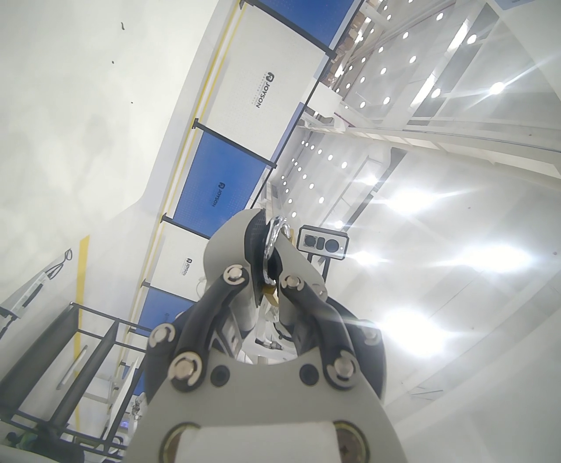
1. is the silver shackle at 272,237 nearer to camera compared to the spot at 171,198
Yes
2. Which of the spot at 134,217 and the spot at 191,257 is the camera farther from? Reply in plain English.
The spot at 191,257, by depth.
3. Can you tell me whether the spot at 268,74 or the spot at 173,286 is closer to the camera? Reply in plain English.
Looks like the spot at 268,74.
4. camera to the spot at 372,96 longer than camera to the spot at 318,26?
Yes
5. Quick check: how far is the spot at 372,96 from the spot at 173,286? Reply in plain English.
About 6.56 m apart.
